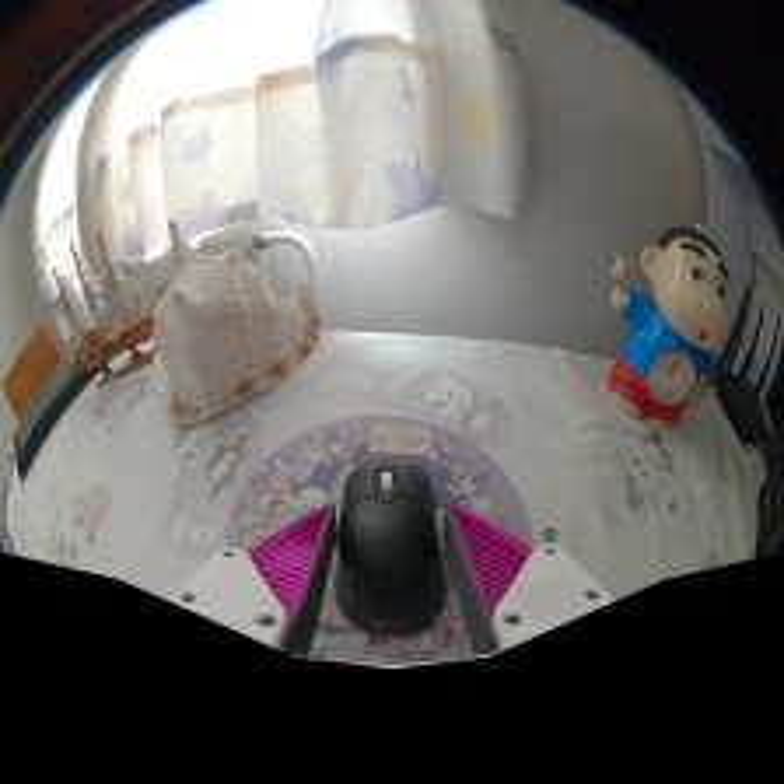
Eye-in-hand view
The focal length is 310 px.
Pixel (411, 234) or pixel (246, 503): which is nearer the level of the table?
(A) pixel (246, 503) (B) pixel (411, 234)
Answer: (A) pixel (246, 503)
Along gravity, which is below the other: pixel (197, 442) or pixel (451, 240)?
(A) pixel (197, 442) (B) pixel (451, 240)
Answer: (A) pixel (197, 442)
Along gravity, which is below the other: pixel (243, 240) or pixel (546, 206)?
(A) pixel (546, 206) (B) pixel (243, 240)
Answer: (B) pixel (243, 240)
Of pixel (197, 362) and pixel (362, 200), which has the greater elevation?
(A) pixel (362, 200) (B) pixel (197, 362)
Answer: (A) pixel (362, 200)
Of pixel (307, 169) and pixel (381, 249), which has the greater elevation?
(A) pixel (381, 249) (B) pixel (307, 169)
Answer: (B) pixel (307, 169)
